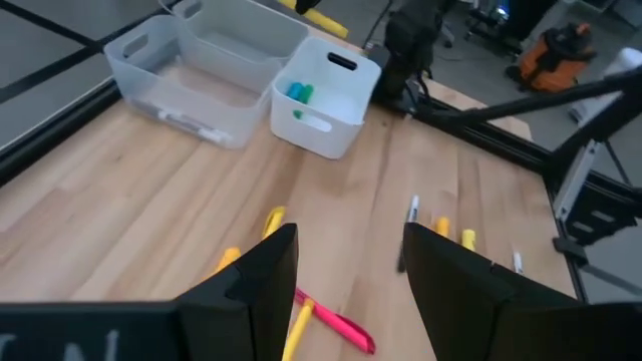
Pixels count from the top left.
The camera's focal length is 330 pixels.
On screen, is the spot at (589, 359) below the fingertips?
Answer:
Yes.
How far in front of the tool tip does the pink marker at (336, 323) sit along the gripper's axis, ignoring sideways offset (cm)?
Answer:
17.3 cm.
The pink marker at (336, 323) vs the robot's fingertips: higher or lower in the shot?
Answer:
Lower.
